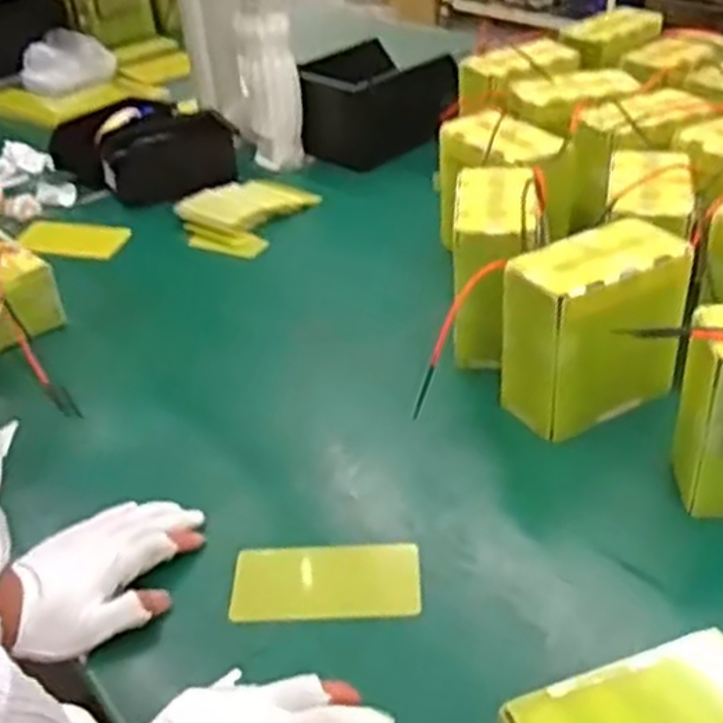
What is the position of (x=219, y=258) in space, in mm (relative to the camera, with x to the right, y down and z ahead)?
(-171, -123, 1110)

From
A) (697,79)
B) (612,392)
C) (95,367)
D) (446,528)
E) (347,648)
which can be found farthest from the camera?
(697,79)

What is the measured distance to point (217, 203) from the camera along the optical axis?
1155 mm

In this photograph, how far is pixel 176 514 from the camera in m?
0.71

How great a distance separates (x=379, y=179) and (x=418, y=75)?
0.483ft

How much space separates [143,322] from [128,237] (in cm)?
18.6

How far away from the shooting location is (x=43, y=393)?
2.841 ft

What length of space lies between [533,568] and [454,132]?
1.674 ft

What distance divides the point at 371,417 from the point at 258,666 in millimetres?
290

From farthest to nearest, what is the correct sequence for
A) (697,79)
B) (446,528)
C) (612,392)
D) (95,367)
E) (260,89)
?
(260,89), (697,79), (95,367), (612,392), (446,528)

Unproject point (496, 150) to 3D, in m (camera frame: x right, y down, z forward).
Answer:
(0.136, -0.213, 0.941)

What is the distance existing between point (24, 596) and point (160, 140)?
0.67 meters

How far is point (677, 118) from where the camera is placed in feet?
3.16

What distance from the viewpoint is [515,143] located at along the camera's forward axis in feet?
3.18

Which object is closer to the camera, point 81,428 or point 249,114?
point 81,428

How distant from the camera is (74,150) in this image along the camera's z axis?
1.24 m

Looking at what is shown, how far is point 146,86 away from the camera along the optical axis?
1771 mm

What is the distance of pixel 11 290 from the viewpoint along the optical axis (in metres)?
0.92

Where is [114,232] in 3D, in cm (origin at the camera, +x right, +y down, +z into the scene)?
(-30.3, -15.8, 113.1)

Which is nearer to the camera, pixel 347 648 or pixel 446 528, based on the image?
pixel 347 648

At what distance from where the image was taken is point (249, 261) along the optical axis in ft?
3.67

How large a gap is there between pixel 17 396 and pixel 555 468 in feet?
1.67
